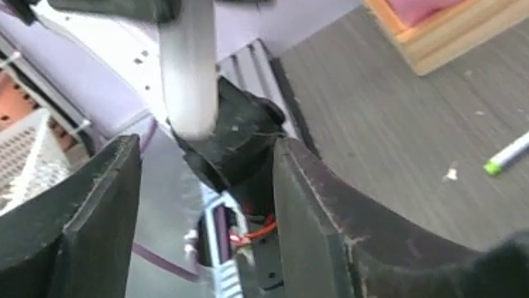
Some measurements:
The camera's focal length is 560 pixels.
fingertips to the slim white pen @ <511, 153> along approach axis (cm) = 15.9
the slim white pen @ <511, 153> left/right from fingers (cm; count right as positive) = 24.3
